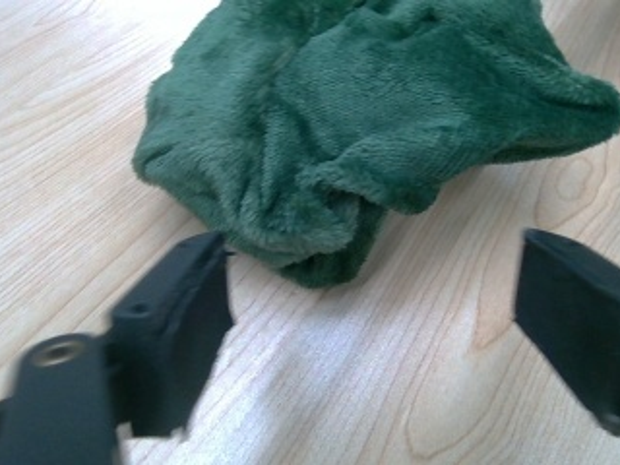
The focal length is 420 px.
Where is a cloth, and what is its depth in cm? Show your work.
Location: (330, 103)
Endpoints: (140, 143), (593, 143)
Size in the image = 593 - 140 = 453 px
Physical size ≈ 14.3 cm
Distance from the camera = focal length * physical size / size in the image = 420 * 14.3 / 453 = 13.3 cm
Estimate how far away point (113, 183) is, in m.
0.183
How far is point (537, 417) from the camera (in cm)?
13.6
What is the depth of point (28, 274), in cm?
16.5
